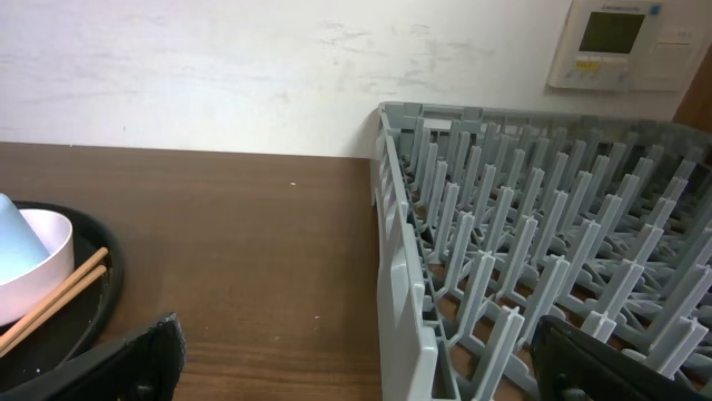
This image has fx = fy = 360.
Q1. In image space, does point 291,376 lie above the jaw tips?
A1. no

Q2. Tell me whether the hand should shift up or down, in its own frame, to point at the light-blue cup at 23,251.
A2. down

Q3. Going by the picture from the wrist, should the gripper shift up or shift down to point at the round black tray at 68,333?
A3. down

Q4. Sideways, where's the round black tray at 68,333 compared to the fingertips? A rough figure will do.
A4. left by 23 cm

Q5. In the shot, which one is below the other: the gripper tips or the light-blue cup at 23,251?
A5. the gripper tips

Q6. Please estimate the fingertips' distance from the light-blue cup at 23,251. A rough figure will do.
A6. 33 cm

